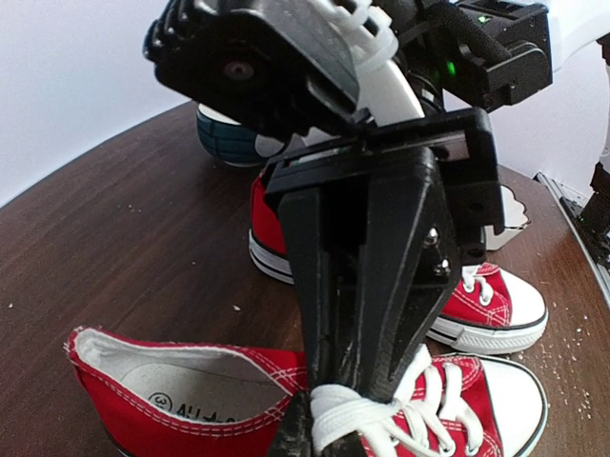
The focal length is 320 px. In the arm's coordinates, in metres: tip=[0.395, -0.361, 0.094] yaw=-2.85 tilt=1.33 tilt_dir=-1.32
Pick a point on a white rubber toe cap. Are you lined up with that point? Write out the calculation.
White rubber toe cap: at (516, 392)
Spot straight below the gripper: (293, 456)
Gap right in the image ~ 0.120 m
Gap up in the image ~ 0.018 m
Image right, in the arm's axes = (cos(yaw), sin(yaw)) = (cos(-2.85), sin(-2.85)) = (-0.958, -0.287)
Image up, in the arm's axes = (-sin(yaw), cos(yaw)) = (0.287, -0.958)
Move = gap right * image right + gap up * image up = 0.120 * (-0.958, -0.287) + 0.018 * (0.287, -0.958) = (-0.110, -0.052) m
Goal = tip + move = (0.395, -0.361) + (-0.110, -0.052) = (0.285, -0.413) m
Length of the move = sqrt((-0.110)**2 + (-0.052)**2) = 0.122 m
Lined up (within 0.02 m)? 0.122 >= 0.02, so no
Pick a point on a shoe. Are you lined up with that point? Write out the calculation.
Shoe: at (494, 313)
Spot straight below the gripper: (293, 456)
Gap right in the image ~ 0.130 m
Gap up in the image ~ 0.080 m
Image right, in the arm's axes = (cos(yaw), sin(yaw)) = (cos(-2.85), sin(-2.85)) = (-0.958, -0.287)
Image up, in the arm's axes = (-sin(yaw), cos(yaw)) = (0.287, -0.958)
Move = gap right * image right + gap up * image up = 0.130 * (-0.958, -0.287) + 0.080 * (0.287, -0.958) = (-0.102, -0.114) m
Goal = tip + move = (0.395, -0.361) + (-0.102, -0.114) = (0.293, -0.475) m
Length of the move = sqrt((-0.102)**2 + (-0.114)**2) = 0.153 m
Lined up (within 0.02 m)? 0.153 >= 0.02, so no
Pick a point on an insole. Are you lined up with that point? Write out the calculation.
Insole: at (197, 395)
Spot straight below the gripper: (293, 456)
Gap right in the image ~ -0.052 m
Gap up in the image ~ 0.022 m
Image right, in the arm's axes = (cos(yaw), sin(yaw)) = (cos(-2.85), sin(-2.85)) = (-0.958, -0.287)
Image up, in the arm's axes = (-sin(yaw), cos(yaw)) = (0.287, -0.958)
Move = gap right * image right + gap up * image up = -0.052 * (-0.958, -0.287) + 0.022 * (0.287, -0.958) = (0.056, -0.006) m
Goal = tip + move = (0.395, -0.361) + (0.056, -0.006) = (0.451, -0.367) m
Length of the move = sqrt(0.056**2 + (-0.006)**2) = 0.056 m
Lined up (within 0.02 m)? 0.056 >= 0.02, so no
